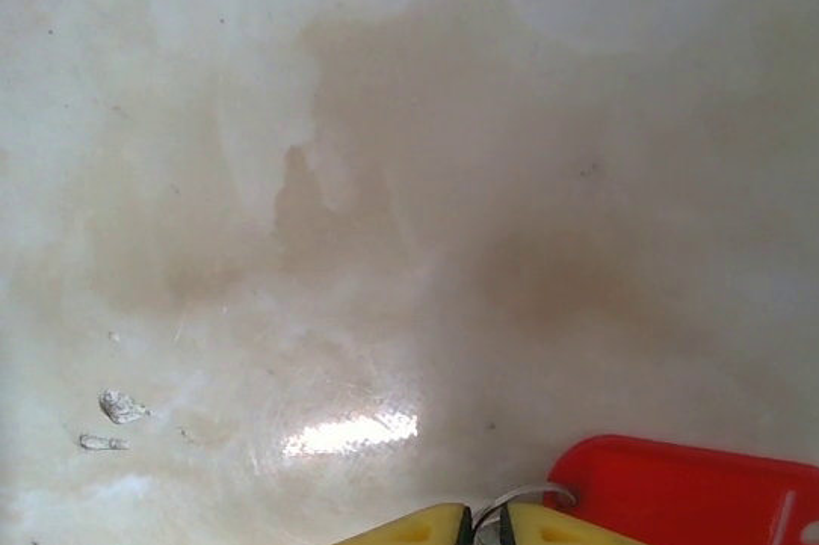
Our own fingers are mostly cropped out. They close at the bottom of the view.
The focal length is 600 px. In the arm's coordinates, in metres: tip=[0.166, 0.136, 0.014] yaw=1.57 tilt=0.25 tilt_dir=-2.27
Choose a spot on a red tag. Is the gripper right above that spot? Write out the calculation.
Red tag: pixel (777, 524)
Where the gripper would land: (496, 502)
Gap right in the image ≈ 0.044 m
Gap up in the image ≈ 0.002 m
Image right, in the arm's axes = (cos(yaw), sin(yaw)) = (cos(1.57), sin(1.57)) = (0.001, 1.000)
Image up, in the arm's axes = (-sin(yaw), cos(yaw)) = (-1.000, 0.001)
Move = gap right · image right + gap up · image up = 0.044 · (0.001, 1.000) + 0.002 · (-1.000, 0.001) = (-0.002, 0.044) m
New position = tip + move = (0.166, 0.136) + (-0.002, 0.044) = (0.164, 0.180) m
Distance to move = √((-0.002)² + 0.044²) = 0.044 m
Lined up (within 0.02 m)? 0.044 ≥ 0.02, so no
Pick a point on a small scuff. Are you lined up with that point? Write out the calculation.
Small scuff: pixel (118, 406)
Where the gripper would land: (496, 502)
Gap right in the image ≈ -0.071 m
Gap up in the image ≈ 0.012 m
Image right, in the arm's axes = (cos(yaw), sin(yaw)) = (cos(1.57), sin(1.57)) = (0.001, 1.000)
Image up, in the arm's axes = (-sin(yaw), cos(yaw)) = (-1.000, 0.001)
Move = gap right · image right + gap up · image up = -0.071 · (0.001, 1.000) + 0.012 · (-1.000, 0.001) = (-0.012, -0.071) m
New position = tip + move = (0.166, 0.136) + (-0.012, -0.071) = (0.154, 0.065) m
Distance to move = √((-0.012)² + (-0.071)²) = 0.072 m
Lined up (within 0.02 m)? 0.072 ≥ 0.02, so no
